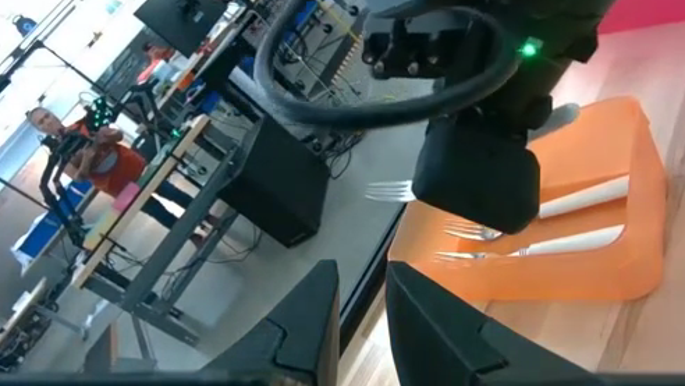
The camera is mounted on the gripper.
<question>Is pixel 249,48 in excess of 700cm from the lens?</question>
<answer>No.</answer>
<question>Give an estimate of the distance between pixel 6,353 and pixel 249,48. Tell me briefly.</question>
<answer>My estimate is 430cm.</answer>
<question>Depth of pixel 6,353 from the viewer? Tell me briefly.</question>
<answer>It's 468cm away.</answer>
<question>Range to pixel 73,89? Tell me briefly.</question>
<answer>Looks like 354cm.</answer>
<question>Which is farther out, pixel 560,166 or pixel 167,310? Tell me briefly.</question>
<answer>Pixel 167,310 is farther.</answer>
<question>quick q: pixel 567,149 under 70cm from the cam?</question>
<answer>Yes.</answer>
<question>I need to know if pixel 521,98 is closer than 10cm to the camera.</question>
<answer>No.</answer>
